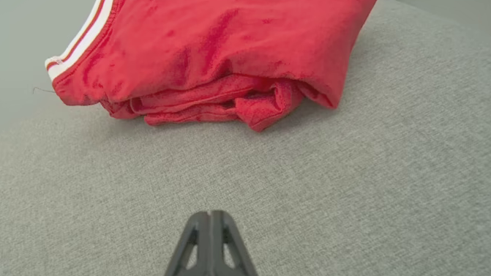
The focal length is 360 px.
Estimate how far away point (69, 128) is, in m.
0.321
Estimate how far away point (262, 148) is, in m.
0.212
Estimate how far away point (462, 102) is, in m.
0.184
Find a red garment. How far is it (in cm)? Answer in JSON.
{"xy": [211, 46], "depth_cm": 22.0}
